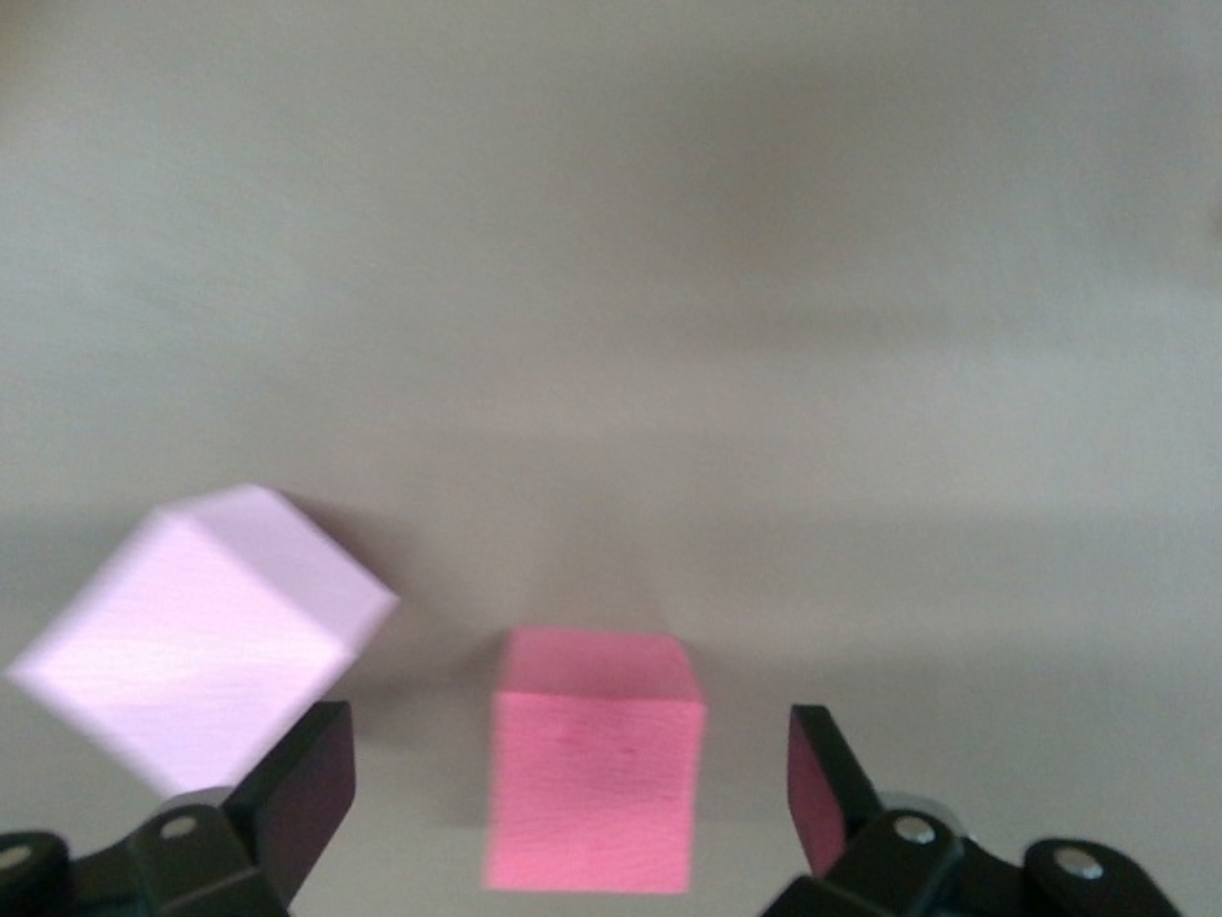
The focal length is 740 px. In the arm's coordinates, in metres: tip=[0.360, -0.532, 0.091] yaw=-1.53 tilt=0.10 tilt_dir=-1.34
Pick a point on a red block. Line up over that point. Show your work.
Red block: at (594, 761)
Spot straight below the gripper: (564, 671)
Offset right in the picture ≈ 0.007 m
Offset up in the picture ≈ -0.022 m
Picture right, in the arm's axes = (cos(yaw), sin(yaw)) = (cos(-1.53), sin(-1.53)) = (0.041, -0.999)
Picture up, in the arm's axes = (-sin(yaw), cos(yaw)) = (0.999, 0.041)
Move = offset right × picture right + offset up × picture up = 0.007 × (0.041, -0.999) + (-0.022) × (0.999, 0.041) = (-0.022, -0.008) m
Target = tip + move = (0.360, -0.532) + (-0.022, -0.008) = (0.338, -0.540) m
Distance to move = √((-0.022)² + (-0.008)²) = 0.023 m
Lined up already (within 0.02 m)? 0.023 ≥ 0.02, so no
